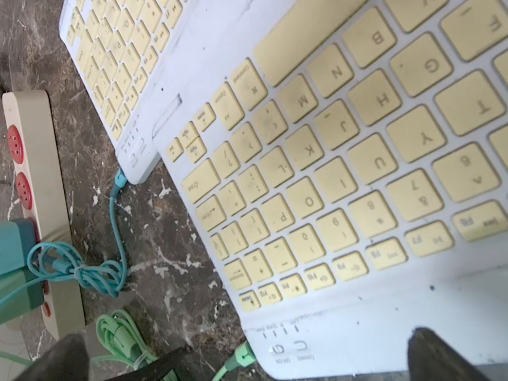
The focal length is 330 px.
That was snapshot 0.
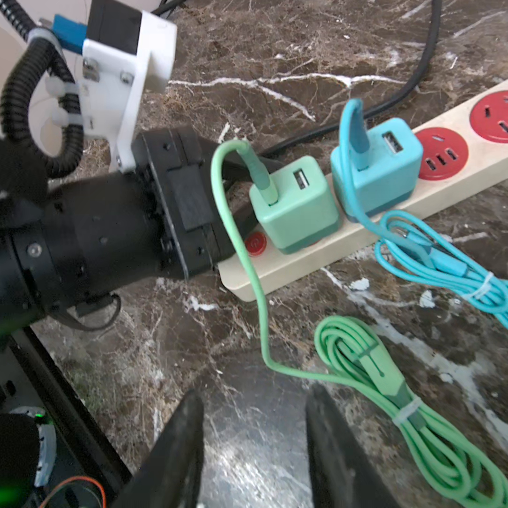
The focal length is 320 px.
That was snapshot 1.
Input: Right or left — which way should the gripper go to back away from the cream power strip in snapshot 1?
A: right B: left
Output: B: left
